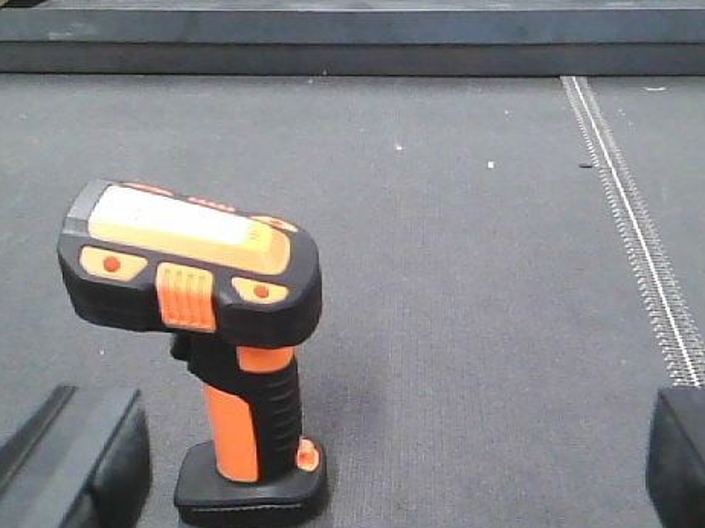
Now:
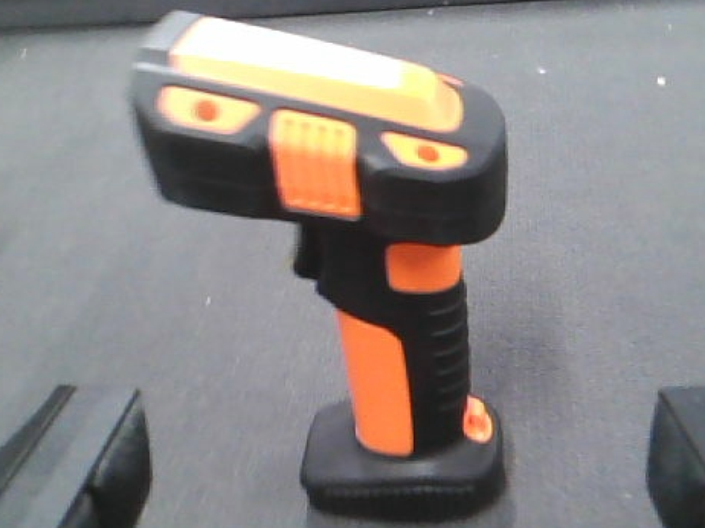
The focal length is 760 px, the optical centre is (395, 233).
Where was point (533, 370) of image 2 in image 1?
[359, 412]
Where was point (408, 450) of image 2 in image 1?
[254, 478]
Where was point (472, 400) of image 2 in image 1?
[304, 441]
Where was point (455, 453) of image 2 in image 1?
[289, 480]
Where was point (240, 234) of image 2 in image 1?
hidden
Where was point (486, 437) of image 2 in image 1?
[313, 467]
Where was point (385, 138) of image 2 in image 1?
[233, 281]
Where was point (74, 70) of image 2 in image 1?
out of view
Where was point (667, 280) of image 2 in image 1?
[468, 340]
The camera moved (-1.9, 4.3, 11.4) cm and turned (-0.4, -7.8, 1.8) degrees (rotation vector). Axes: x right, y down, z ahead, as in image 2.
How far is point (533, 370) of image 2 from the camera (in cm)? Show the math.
Same point in image 1: (359, 412)
Lens distortion: small
With the camera's turn undone = (359, 412) rotated by (0.4, 7.8, -1.8) degrees = (468, 406)
Shift in x = 468 - 533 = -65 px
Pixels from centre = 468 - 395 = 73 px
Depth = (focal length * move right - pixels from centre * move ahead) / shift = (760 * (-1.9) - 73 * 11.4) / (-65) = (-1444 - 832.2) / (-65) = -2276.2 / (-65) = 35.0 cm
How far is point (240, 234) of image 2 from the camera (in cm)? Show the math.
Same point in image 1: hidden, so can't triangulate
Estimated depth ~ 47.5 cm
